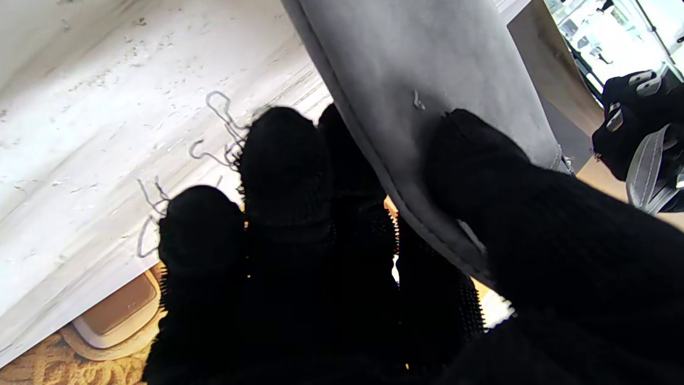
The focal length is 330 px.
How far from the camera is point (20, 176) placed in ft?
0.57

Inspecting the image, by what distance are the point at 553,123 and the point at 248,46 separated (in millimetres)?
915

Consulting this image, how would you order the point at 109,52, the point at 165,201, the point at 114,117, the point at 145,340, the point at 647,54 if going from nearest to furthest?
the point at 109,52 < the point at 114,117 < the point at 165,201 < the point at 145,340 < the point at 647,54

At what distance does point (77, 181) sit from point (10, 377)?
389 millimetres

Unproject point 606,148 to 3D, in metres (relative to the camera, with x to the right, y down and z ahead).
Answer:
(0.177, -0.029, 0.213)

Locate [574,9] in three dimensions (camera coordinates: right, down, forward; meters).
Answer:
(2.402, -1.887, 3.276)

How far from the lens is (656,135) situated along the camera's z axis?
178 millimetres

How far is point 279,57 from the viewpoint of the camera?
0.800ft

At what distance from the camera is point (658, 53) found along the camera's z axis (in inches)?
112.37

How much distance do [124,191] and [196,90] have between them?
10.5 centimetres

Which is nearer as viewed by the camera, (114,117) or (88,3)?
(88,3)

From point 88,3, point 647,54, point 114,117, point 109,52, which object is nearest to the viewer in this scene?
point 88,3

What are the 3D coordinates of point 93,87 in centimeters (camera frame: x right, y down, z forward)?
(-11.3, -4.8, 15.7)

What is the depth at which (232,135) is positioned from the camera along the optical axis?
0.986 ft

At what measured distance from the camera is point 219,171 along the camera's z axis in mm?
354

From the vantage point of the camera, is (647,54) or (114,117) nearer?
(114,117)

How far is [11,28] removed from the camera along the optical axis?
0.11m

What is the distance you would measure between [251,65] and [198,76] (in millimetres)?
40

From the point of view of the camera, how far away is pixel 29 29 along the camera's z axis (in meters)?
0.12

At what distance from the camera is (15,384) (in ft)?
1.35

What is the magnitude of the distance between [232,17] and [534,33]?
1044 mm

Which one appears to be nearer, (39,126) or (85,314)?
(39,126)
